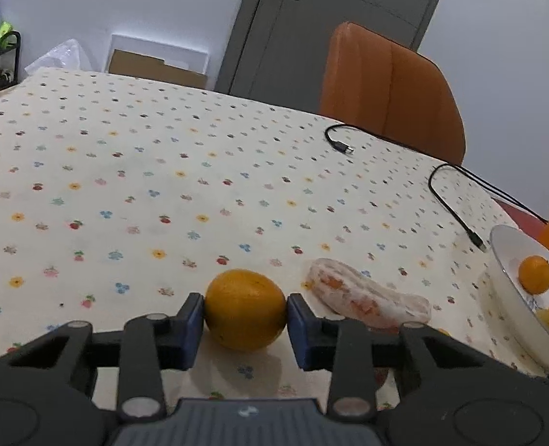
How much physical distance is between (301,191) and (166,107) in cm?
17.6

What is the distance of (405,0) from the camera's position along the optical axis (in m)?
1.422

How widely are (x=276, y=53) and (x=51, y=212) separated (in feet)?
5.081

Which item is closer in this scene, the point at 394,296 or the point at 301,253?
the point at 394,296

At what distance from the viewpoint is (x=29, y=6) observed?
3.736 feet

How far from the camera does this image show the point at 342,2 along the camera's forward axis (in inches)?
55.47

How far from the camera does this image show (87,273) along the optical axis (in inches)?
6.57

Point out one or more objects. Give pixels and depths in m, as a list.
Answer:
- orange chair (392,87): 0.692 m

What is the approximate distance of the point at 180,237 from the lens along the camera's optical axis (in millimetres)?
214

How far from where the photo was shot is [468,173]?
0.602m

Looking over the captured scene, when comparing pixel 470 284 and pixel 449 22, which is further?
pixel 449 22

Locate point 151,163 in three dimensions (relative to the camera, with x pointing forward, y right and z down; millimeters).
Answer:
(267, -95, -46)

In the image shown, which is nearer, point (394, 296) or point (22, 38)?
point (394, 296)

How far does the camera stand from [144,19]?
1331 millimetres

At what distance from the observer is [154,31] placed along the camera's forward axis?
1.376 metres

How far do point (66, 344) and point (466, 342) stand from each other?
0.248 m

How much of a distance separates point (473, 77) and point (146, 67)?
1.390 metres

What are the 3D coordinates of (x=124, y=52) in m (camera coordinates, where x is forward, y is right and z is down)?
(1.351, -0.647, -0.748)
